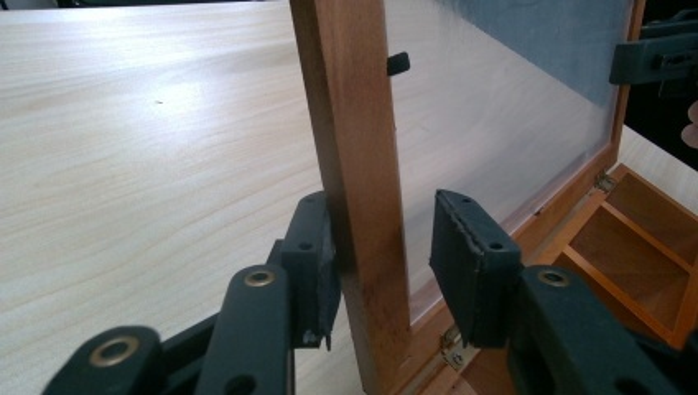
Distance from camera to the spot at pixel <246, 79>: does it exceed 10 centimetres? Answer yes or no.

Yes

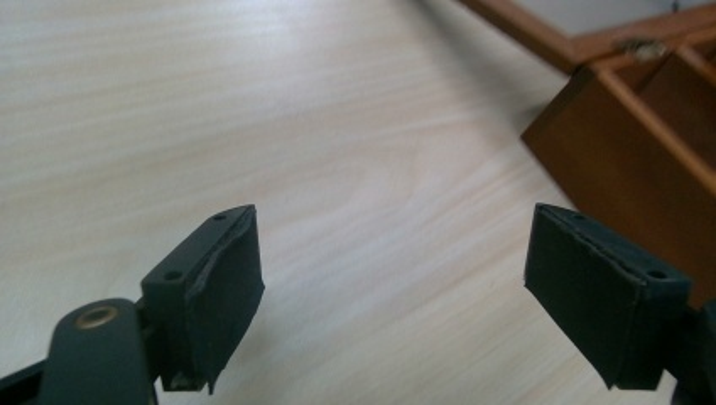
Distance from camera to the spot at pixel <129, 223>: does it exceed 30 centimetres? Answer yes or no.

No

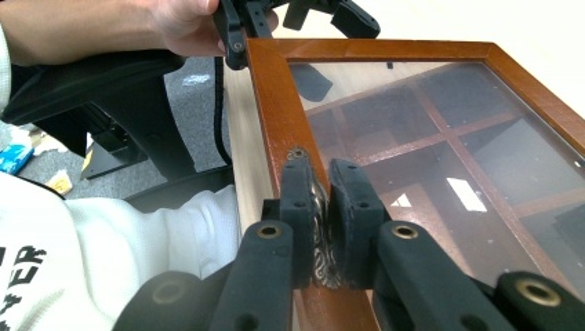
Distance from camera to the spot at pixel <538, 206>: does it exceed 30 centimetres? Answer yes or no.

No

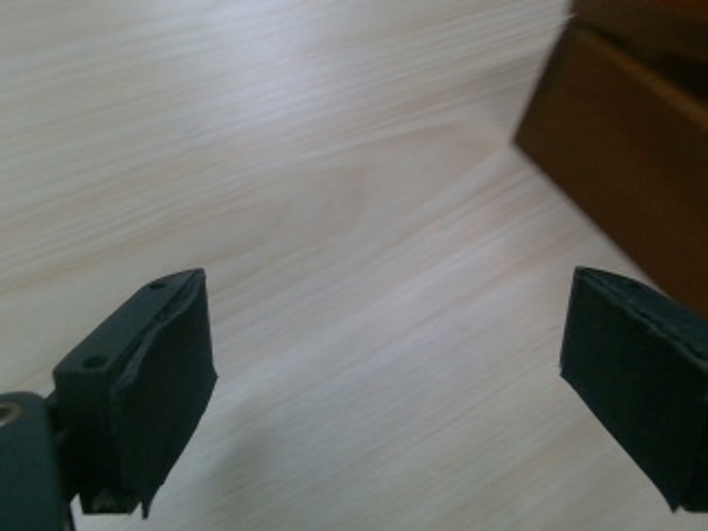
Distance from camera to the spot at pixel <452, 425>: does it exceed 30 centimetres? Answer yes or no.

No

